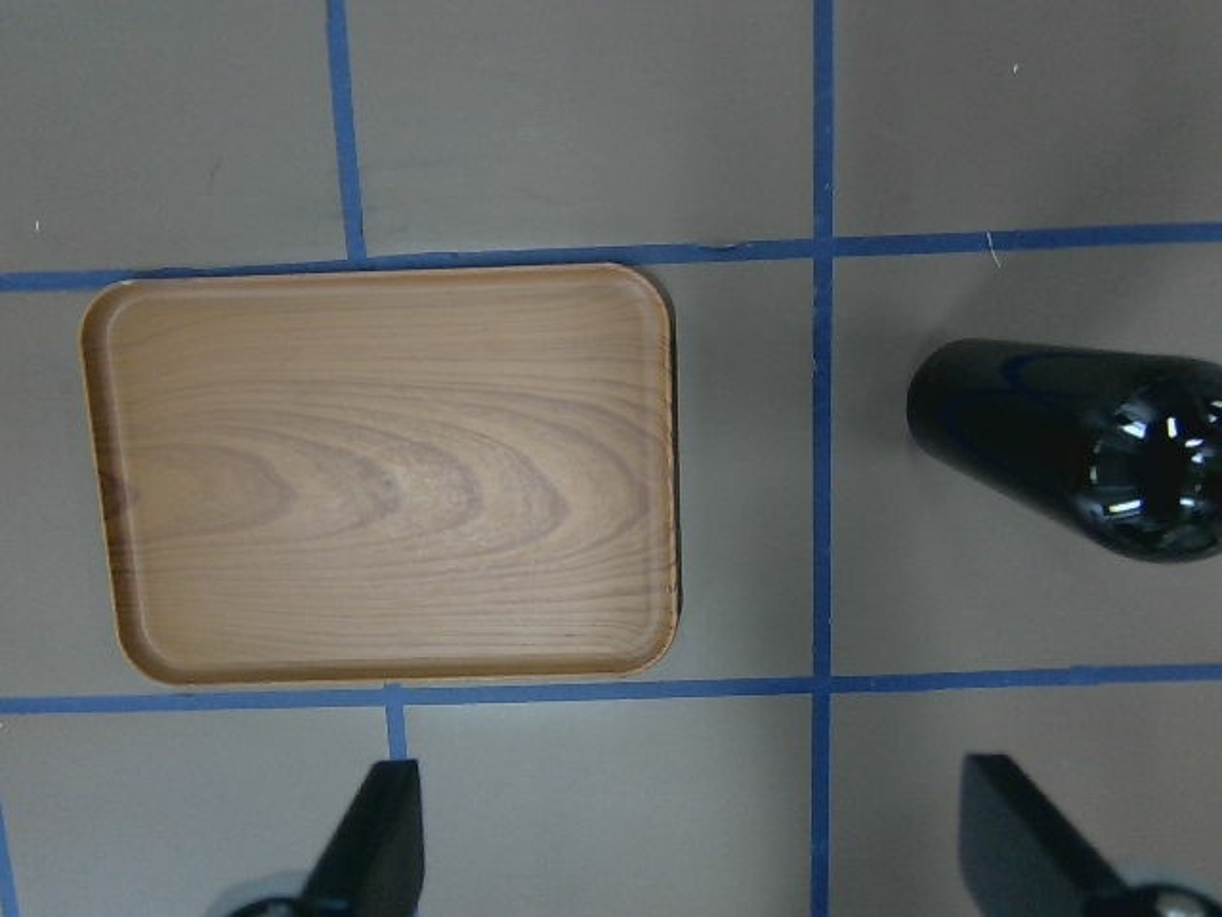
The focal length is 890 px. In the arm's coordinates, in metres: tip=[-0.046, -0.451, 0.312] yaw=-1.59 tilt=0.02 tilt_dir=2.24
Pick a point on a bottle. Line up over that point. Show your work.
Bottle: at (1100, 438)
Going straight down, the gripper lands at: (650, 493)
Error right in the image ≈ 0.148 m
Error up in the image ≈ 0.045 m
Image right, in the arm's axes = (cos(yaw), sin(yaw)) = (cos(-1.59), sin(-1.59)) = (-0.019, -1.000)
Image up, in the arm's axes = (-sin(yaw), cos(yaw)) = (1.000, -0.019)
Move = error right * image right + error up * image up = 0.148 * (-0.019, -1.000) + 0.045 * (1.000, -0.019) = (0.042, -0.149) m
Target = tip + move = (-0.046, -0.451) + (0.042, -0.149) = (-0.004, -0.600) m
Length of the move = sqrt(0.042^2 + (-0.149)^2) = 0.155 m
Already lined up (within 0.02 m)? 0.155 >= 0.02, so no
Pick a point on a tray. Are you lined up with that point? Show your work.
Tray: at (371, 476)
Going straight down, the gripper lands at: (650, 493)
Error right in the image ≈ -0.152 m
Error up in the image ≈ 0.013 m
Image right, in the arm's axes = (cos(yaw), sin(yaw)) = (cos(-1.59), sin(-1.59)) = (-0.019, -1.000)
Image up, in the arm's axes = (-sin(yaw), cos(yaw)) = (1.000, -0.019)
Move = error right * image right + error up * image up = -0.152 * (-0.019, -1.000) + 0.013 * (1.000, -0.019) = (0.016, 0.152) m
Target = tip + move = (-0.046, -0.451) + (0.016, 0.152) = (-0.030, -0.299) m
Length of the move = sqrt(0.016^2 + 0.152^2) = 0.153 m
Lined up (within 0.02 m)? 0.153 >= 0.02, so no
